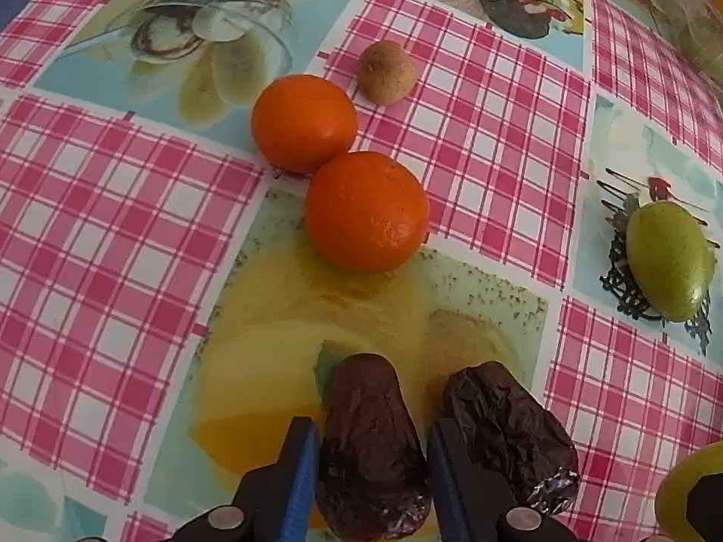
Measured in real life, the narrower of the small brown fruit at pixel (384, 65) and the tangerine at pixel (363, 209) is the small brown fruit.
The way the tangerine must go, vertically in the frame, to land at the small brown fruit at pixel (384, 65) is up.
